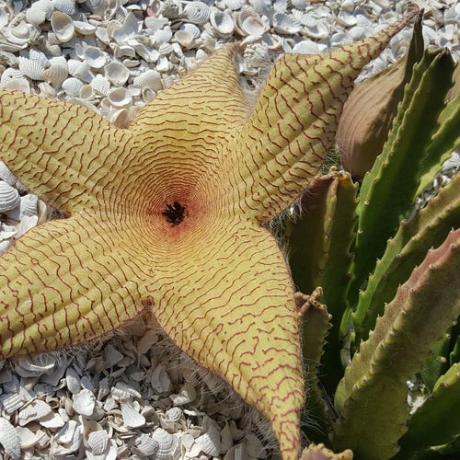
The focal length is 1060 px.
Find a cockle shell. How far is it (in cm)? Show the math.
Location: (63, 26)
Endpoints: (56, 11), (68, 40)
Size in pixels = √((68 − 56)² + (40 − 11)²) = 31 px
Physical size ≈ 2.2 cm
Depth = focal length × physical size / size in pixels = 1060 × 2.2 / 31 = 75.2 cm
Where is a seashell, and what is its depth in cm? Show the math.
Location: (33, 411)
Endpoints: (17, 419), (49, 405)
Size in pixels = √((49 − 17)² + (419 − 405)²) = 35 px
Physical size ≈ 2.0 cm
Depth = focal length × physical size / size in pixels = 1060 × 2.0 / 35 = 60.6 cm
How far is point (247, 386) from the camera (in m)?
0.543
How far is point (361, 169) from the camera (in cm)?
74.5
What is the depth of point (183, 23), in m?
0.792
